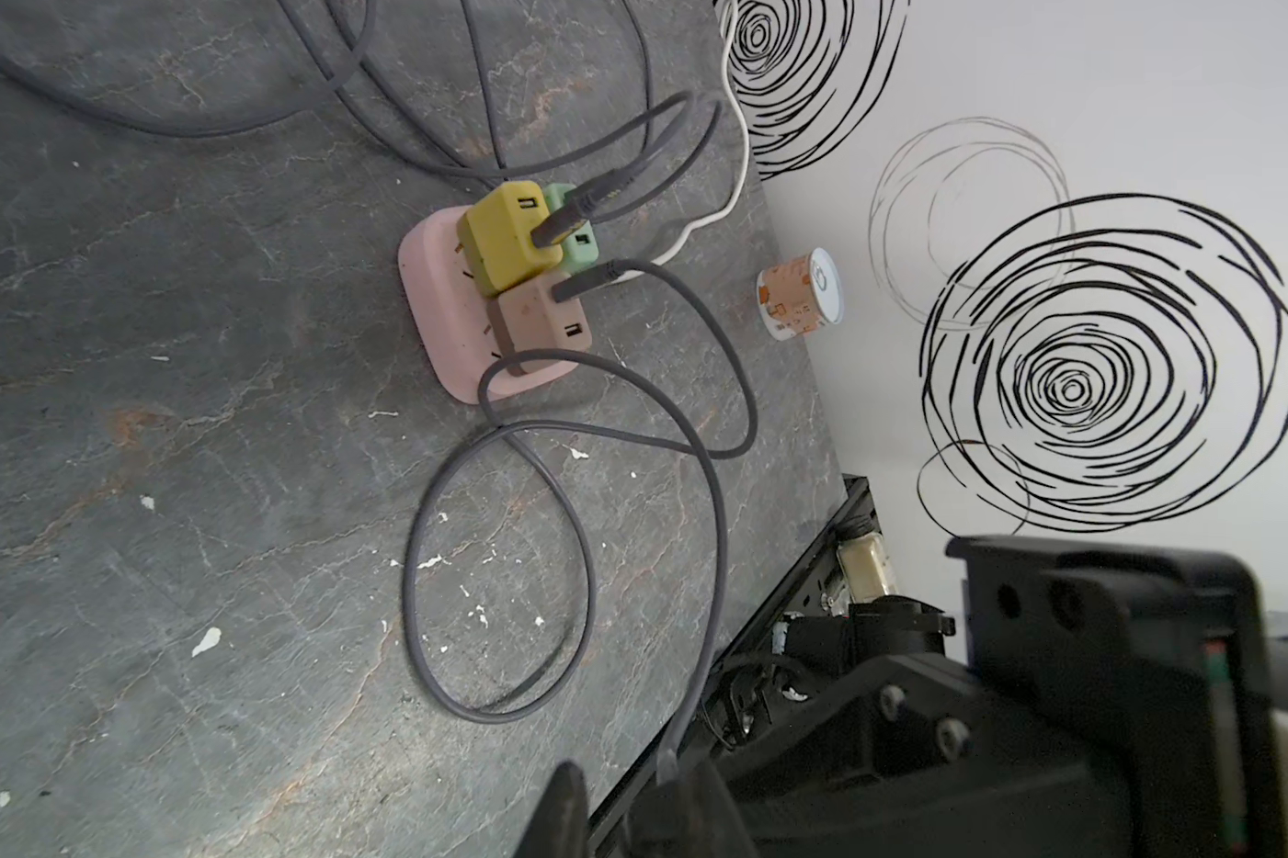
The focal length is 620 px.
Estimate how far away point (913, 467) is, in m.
0.755
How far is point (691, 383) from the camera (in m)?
0.525
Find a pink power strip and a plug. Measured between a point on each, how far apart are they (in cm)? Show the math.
Pink power strip: pixel (450, 312), depth ≈ 31.5 cm
Plug: pixel (506, 258), depth ≈ 30.9 cm
Offset in the image plane ≈ 3.8 cm
Depth offset = 31.5 − 30.9 = 0.6 cm
Total distance = √(offset in the image plane² + depth offset²) = √(3.8² + 0.6²) = 3.8 cm
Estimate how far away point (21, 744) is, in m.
0.196
